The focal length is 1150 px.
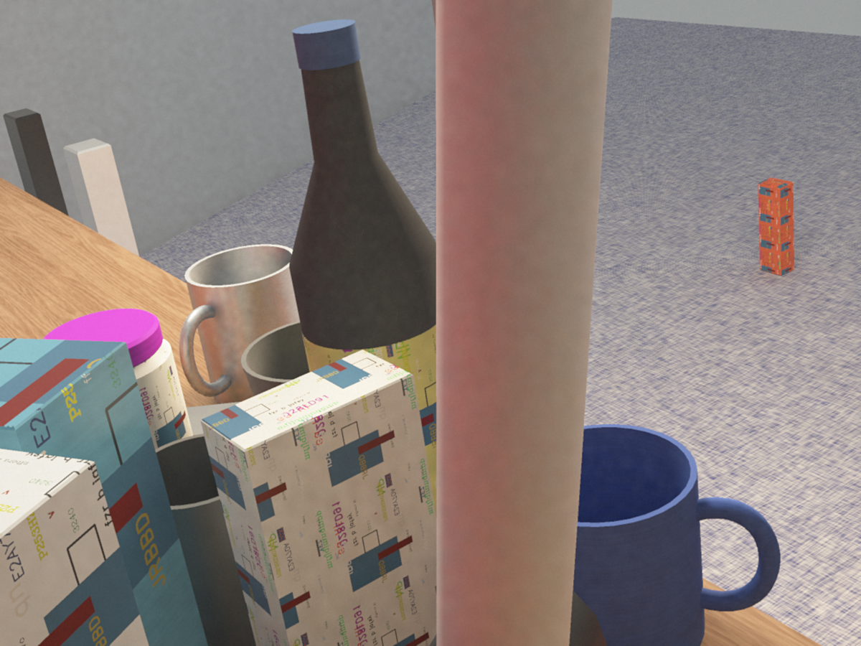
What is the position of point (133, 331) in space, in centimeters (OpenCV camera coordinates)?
(-17.1, 0.5, 66.6)

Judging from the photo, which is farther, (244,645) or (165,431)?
(165,431)

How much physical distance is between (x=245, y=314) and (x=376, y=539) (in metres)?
0.338

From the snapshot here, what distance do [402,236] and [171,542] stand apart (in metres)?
0.181

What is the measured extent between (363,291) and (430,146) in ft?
13.760

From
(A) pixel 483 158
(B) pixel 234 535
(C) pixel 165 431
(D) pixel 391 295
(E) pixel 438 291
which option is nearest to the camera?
(A) pixel 483 158

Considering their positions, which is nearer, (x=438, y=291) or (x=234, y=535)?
(x=438, y=291)

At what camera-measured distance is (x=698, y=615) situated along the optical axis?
1.821 ft

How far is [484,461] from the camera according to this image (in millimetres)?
314

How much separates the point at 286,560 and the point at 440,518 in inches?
6.92

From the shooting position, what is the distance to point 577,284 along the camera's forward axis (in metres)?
0.295

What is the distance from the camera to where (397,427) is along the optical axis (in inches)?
20.26

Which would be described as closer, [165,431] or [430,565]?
[430,565]

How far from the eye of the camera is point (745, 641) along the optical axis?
22.10 inches

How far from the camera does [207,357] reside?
85.9 centimetres

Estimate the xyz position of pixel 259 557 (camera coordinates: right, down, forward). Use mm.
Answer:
(-74, 102, 501)

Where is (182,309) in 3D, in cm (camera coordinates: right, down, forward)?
(-22.9, -1.3, 106.6)

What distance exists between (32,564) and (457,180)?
0.173m

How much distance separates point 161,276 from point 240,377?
344 mm

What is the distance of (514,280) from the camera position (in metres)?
0.287

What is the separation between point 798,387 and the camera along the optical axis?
2.494m

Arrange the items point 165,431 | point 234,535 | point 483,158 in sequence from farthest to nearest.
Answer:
point 165,431 → point 234,535 → point 483,158

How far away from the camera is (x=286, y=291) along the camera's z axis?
0.839 metres
